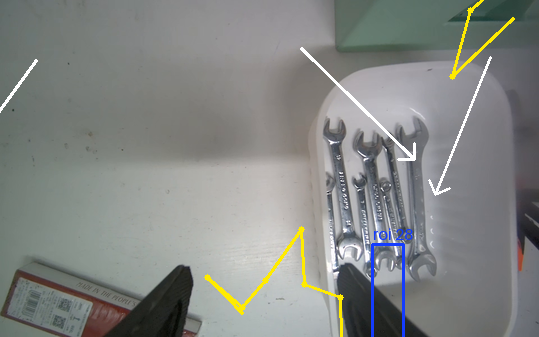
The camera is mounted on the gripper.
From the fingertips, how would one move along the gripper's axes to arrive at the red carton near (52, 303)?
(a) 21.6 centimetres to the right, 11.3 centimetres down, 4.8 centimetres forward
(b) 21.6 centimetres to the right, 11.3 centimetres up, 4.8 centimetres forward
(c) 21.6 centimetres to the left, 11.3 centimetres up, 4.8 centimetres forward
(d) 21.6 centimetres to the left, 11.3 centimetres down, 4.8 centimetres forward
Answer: d
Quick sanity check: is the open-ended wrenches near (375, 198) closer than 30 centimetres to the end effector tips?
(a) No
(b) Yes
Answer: b
